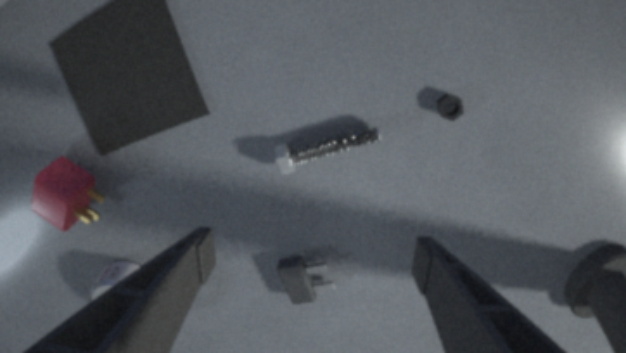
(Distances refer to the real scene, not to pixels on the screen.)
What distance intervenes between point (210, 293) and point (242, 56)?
0.222 metres

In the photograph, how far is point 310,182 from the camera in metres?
0.267

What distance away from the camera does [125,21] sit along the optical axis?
0.704 feet

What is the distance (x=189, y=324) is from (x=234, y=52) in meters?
0.284

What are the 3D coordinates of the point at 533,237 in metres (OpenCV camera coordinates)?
(0.193, 0.048, 0.274)

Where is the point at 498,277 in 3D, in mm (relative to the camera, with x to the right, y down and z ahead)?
(173, 89, 296)

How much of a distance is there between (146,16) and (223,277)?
9.05 inches

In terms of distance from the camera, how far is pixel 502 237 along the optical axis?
0.277 metres

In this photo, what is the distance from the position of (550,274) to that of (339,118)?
0.831ft

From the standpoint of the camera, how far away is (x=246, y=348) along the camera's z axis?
366 millimetres

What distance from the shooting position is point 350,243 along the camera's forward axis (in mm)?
289

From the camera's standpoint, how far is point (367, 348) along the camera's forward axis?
35.1 cm

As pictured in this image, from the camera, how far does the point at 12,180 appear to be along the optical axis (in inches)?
11.17

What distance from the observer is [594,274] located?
0.263 metres
